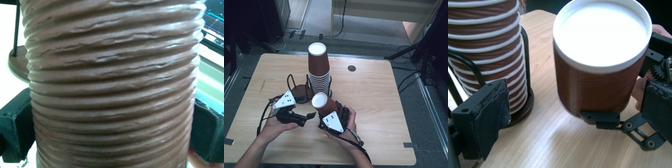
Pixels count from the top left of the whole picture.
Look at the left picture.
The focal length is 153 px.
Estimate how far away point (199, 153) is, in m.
0.073
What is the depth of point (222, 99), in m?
1.322
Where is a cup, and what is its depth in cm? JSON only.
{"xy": [114, 80], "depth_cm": 4.7}
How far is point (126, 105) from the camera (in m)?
0.048
